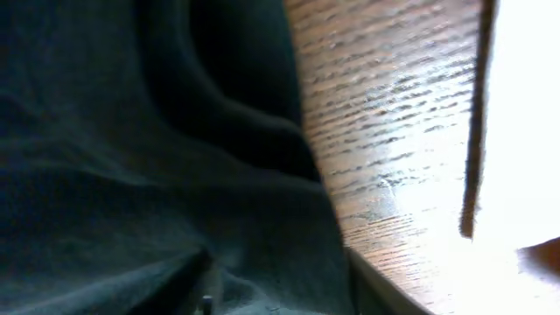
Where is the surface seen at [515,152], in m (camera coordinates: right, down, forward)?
(0.062, -0.001, 0.073)

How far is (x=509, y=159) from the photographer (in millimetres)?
74

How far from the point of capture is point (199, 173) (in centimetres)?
7.1

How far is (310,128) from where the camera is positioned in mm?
72

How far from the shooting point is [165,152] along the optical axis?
0.226 ft

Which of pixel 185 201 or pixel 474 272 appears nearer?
pixel 185 201

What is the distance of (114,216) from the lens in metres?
0.079

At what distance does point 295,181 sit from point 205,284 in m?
0.037

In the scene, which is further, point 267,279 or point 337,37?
point 267,279

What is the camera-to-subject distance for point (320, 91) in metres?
0.067

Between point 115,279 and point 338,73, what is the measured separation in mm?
95

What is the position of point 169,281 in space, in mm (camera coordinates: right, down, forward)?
(-26, 30, 67)

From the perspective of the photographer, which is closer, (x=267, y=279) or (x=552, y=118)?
(x=552, y=118)

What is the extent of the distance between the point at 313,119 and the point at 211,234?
0.140 feet

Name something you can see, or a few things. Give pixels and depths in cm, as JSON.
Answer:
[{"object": "fabric", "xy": [131, 175], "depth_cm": 7.2}]

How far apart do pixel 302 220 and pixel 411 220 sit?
0.122ft

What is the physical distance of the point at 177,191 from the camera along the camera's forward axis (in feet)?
0.243

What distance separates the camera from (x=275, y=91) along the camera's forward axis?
0.061m
